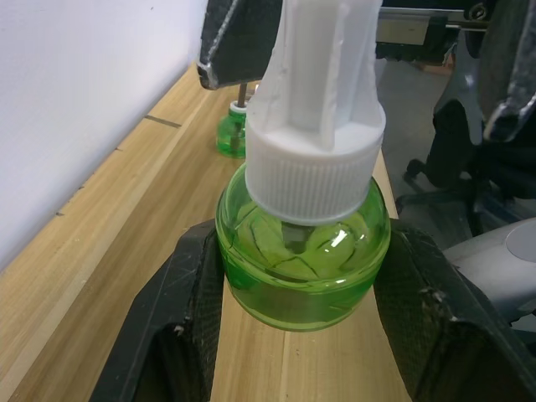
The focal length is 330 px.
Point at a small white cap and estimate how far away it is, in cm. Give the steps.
Location: (315, 123)
Edge pixels: (248, 112), (383, 112)
Size in pixels = 383 - 248 = 135 px
True size: about 2.4 cm
Depth = focal length * true size / size in pixels = 330 * 2.4 / 135 = 5.9 cm
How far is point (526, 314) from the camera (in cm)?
32.3
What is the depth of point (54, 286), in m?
0.227
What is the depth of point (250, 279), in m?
0.073
